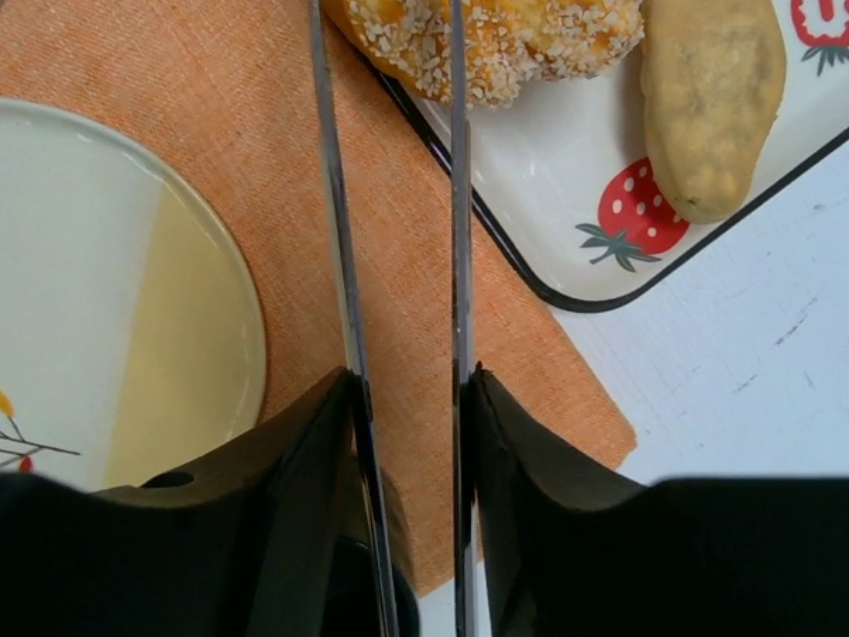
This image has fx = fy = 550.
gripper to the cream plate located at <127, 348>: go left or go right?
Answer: Left
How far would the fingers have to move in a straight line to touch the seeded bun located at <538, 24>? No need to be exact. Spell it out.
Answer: One hundred twenty-four millimetres
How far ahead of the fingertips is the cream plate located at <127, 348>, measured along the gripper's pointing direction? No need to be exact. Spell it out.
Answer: Sixty-four millimetres
